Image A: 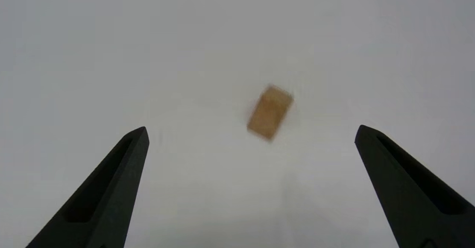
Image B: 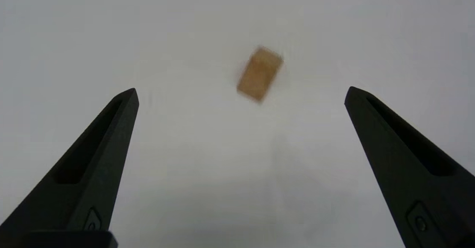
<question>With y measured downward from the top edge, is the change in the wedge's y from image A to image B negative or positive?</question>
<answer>negative</answer>
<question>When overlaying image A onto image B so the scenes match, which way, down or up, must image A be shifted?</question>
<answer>up</answer>
